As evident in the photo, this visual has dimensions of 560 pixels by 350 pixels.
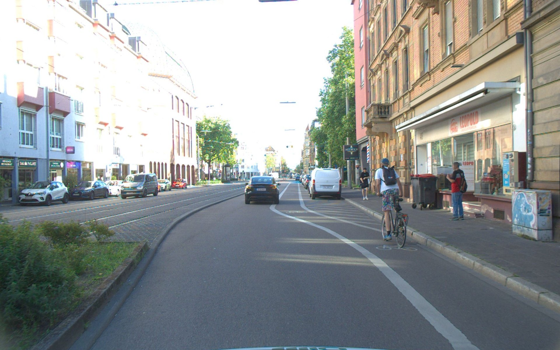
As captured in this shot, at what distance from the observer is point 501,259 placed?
8.37 metres

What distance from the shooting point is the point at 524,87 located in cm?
1154

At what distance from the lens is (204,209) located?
21772mm

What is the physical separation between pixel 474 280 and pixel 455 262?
1593 millimetres

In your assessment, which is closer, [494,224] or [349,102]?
[494,224]

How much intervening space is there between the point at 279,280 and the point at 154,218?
35.3 feet

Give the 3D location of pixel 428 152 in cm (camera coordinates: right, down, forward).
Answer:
(607, -77, 1991)

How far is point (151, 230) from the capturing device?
41.7 feet

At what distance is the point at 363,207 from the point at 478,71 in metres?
8.92

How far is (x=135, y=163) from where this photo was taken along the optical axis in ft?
185

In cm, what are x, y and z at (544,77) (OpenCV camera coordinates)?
(588, -205, 1067)

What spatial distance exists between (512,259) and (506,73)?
6.26 metres

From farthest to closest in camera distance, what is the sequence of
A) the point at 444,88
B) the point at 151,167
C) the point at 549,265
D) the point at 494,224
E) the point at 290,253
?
the point at 151,167
the point at 444,88
the point at 494,224
the point at 290,253
the point at 549,265

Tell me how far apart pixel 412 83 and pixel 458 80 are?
715cm

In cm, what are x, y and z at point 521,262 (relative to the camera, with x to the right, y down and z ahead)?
(395, 143, 786)

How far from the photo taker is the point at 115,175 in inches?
2275

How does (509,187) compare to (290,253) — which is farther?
(509,187)

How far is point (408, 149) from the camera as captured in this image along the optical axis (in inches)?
955

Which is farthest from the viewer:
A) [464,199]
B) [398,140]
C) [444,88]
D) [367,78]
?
[367,78]

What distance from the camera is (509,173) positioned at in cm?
1181

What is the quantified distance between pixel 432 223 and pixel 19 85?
3025 cm

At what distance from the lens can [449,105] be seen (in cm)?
1445

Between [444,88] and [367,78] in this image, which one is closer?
[444,88]
